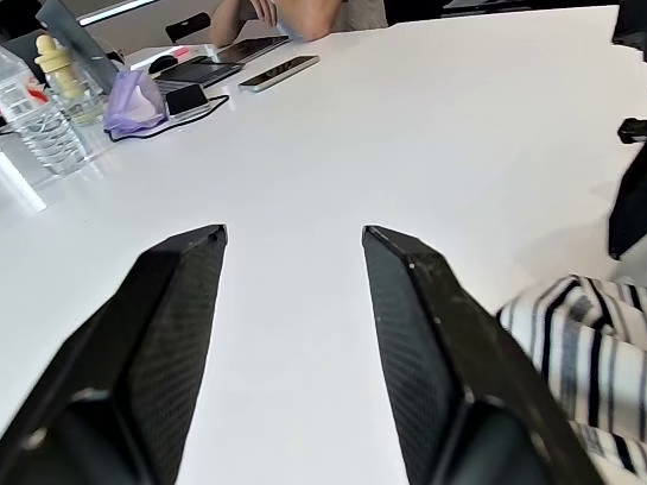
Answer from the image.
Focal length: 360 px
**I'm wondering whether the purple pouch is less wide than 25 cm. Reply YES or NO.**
YES.

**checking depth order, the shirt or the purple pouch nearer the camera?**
The shirt.

